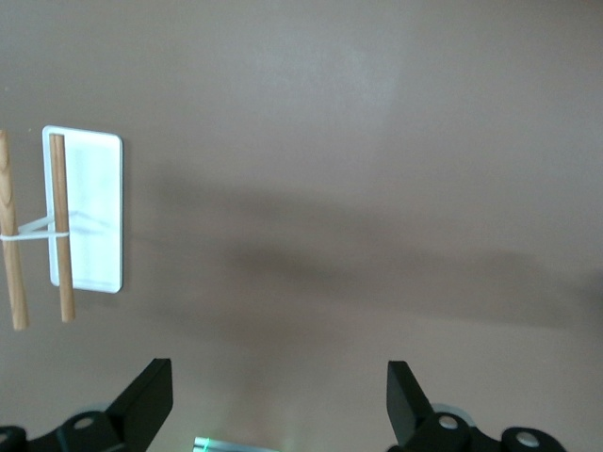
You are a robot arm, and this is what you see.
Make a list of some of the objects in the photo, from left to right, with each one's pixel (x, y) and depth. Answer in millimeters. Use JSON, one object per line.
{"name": "wooden stick", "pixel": [8, 227], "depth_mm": 404}
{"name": "wooden stick", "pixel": [57, 141], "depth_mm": 406}
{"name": "white rectangular board", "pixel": [93, 159], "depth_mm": 511}

